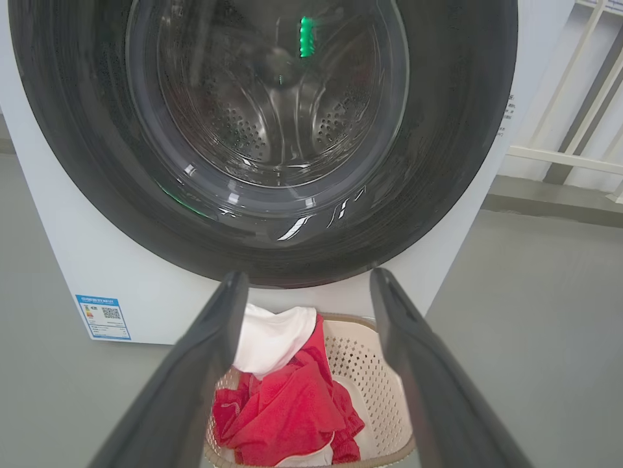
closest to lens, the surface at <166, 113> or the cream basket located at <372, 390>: surface at <166, 113>
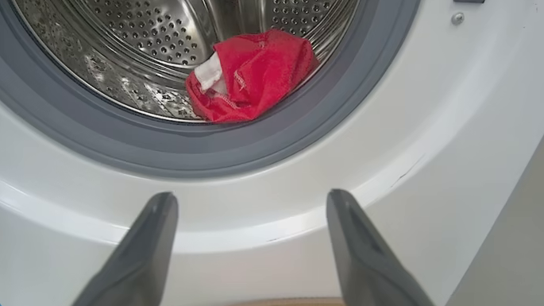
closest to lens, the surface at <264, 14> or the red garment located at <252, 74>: red garment located at <252, 74>
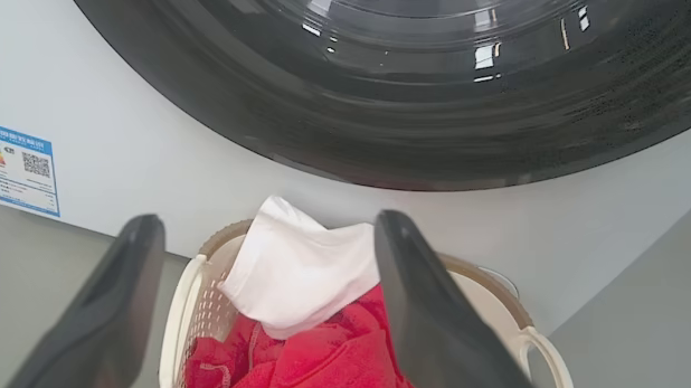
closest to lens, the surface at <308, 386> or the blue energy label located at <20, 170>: surface at <308, 386>
